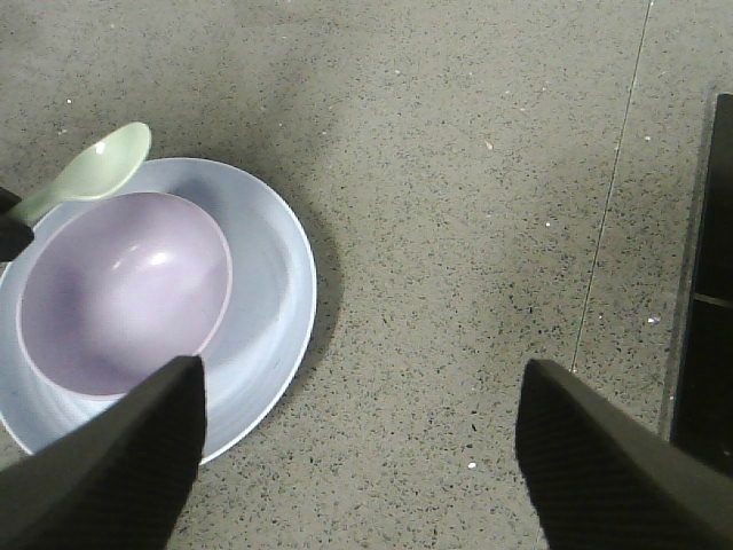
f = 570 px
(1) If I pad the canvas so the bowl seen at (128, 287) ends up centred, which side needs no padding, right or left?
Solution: Right.
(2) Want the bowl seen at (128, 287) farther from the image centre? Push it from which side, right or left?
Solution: Right.
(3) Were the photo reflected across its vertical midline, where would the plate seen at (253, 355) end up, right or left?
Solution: Right.
